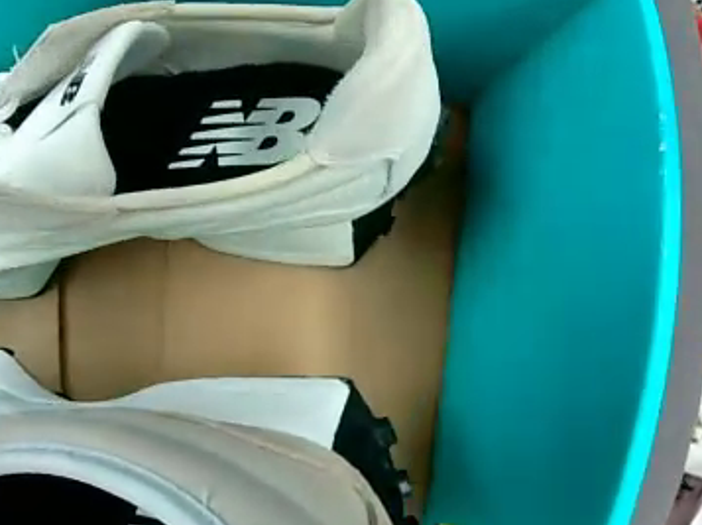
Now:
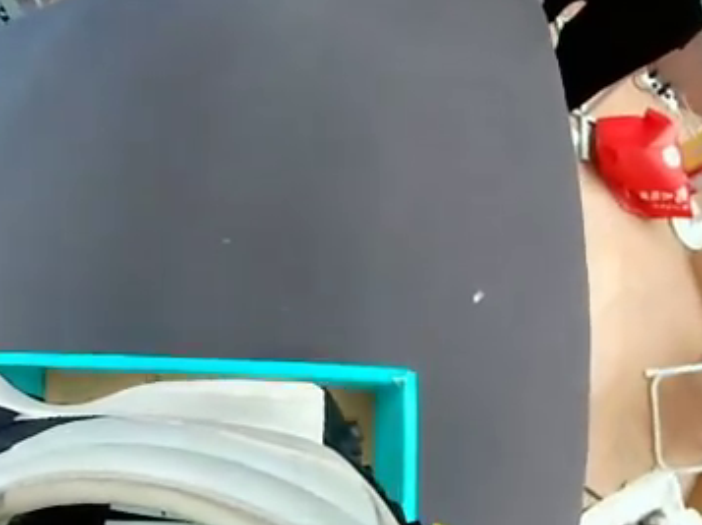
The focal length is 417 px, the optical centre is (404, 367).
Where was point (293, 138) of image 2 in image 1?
out of view
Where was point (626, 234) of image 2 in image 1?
hidden
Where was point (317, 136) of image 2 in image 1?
out of view
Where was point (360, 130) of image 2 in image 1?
out of view
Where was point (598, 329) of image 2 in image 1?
hidden
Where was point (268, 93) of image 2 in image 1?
out of view
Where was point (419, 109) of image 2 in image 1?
out of view
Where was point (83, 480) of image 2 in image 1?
moved
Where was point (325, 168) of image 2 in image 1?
out of view
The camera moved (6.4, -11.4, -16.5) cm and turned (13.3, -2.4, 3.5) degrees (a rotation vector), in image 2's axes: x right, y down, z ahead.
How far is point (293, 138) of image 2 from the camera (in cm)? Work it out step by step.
Match in image 1: out of view, so can't triangulate
Depth: about 37.8 cm
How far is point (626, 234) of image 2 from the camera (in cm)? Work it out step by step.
Match in image 1: hidden, so can't triangulate
Depth: about 134.6 cm
